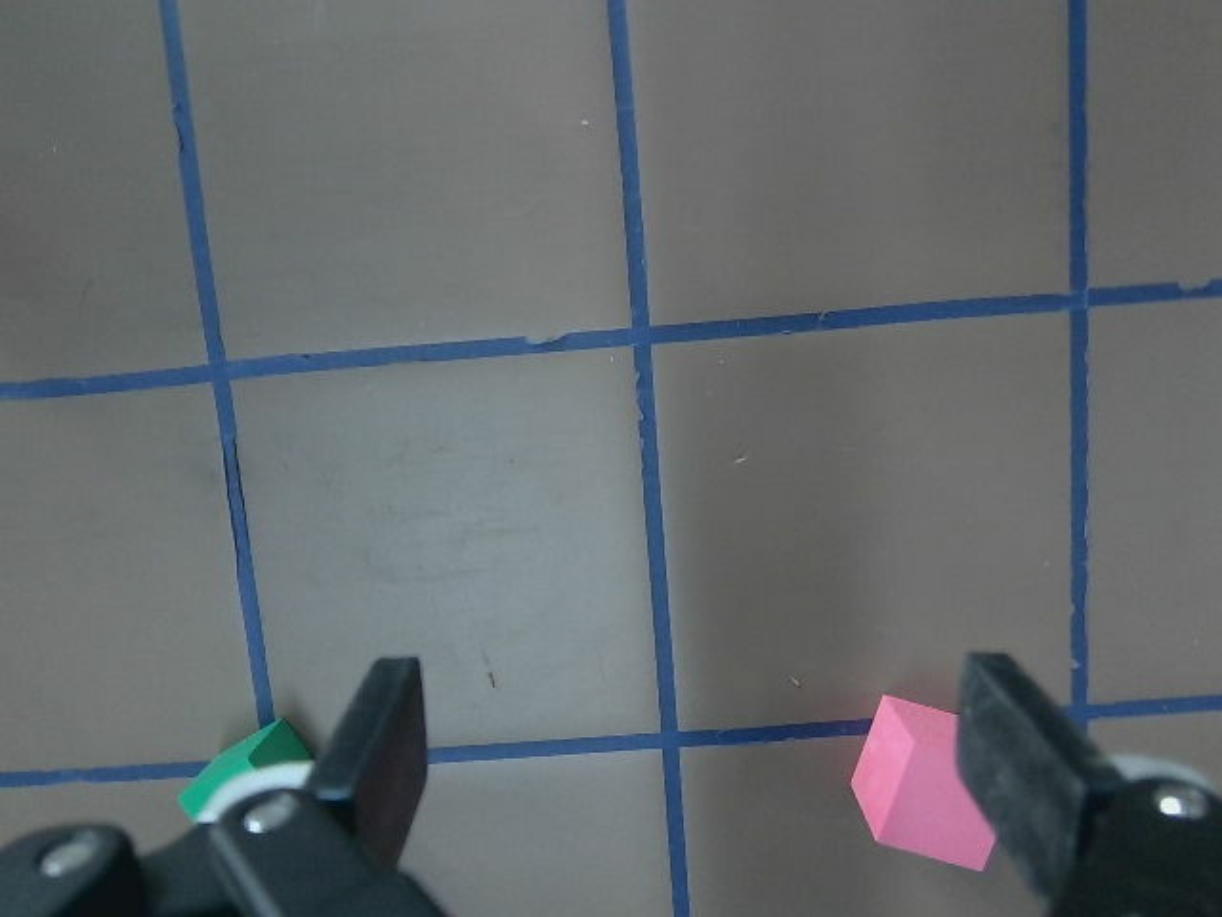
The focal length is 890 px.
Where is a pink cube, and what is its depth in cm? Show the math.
Pixel: (919, 807)
Edges: (912, 850), (949, 714)
Size in pixels = sqrt((949 - 912)^2 + (850 - 714)^2) = 141 px
Physical size ≈ 7.9 cm
Distance = focal length * physical size / size in pixels = 890 * 7.9 / 141 = 49.9 cm
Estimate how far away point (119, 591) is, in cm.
52.2
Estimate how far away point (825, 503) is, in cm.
50.5
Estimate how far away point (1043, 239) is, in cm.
48.2
